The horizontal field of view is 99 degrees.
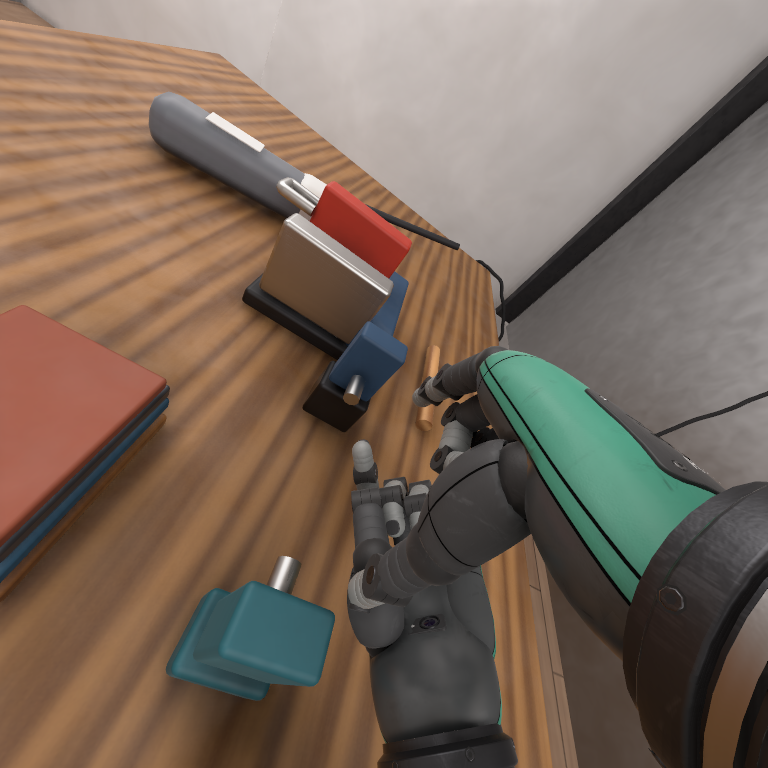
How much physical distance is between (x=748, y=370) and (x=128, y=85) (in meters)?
1.402

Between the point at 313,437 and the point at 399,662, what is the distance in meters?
0.233

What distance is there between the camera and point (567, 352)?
134.4 centimetres

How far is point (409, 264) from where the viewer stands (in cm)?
78.1

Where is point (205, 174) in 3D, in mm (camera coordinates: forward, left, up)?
(531, 290, 341)

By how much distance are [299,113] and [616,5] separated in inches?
54.30

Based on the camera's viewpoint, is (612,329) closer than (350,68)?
Yes

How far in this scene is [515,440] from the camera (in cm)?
10.2

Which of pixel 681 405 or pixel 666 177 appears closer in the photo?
pixel 681 405

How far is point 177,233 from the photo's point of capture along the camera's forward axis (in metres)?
0.422

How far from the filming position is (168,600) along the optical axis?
0.223m

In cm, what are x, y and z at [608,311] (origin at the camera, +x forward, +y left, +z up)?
(126.9, -87.3, 28.2)

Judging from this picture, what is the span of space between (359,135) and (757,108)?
5.256 ft

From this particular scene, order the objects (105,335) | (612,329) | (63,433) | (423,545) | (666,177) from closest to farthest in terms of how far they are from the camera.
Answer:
(423,545) < (63,433) < (105,335) < (612,329) < (666,177)

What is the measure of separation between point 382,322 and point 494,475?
0.375m

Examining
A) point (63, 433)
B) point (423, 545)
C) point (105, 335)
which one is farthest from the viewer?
point (105, 335)

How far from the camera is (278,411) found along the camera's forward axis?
35.5 cm

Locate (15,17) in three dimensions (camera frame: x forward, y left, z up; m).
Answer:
(1.690, 1.908, 1.898)

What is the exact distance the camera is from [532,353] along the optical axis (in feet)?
5.073

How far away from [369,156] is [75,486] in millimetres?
1977

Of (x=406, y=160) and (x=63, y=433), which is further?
(x=406, y=160)

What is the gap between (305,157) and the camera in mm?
803

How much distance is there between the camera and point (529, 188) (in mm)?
1678
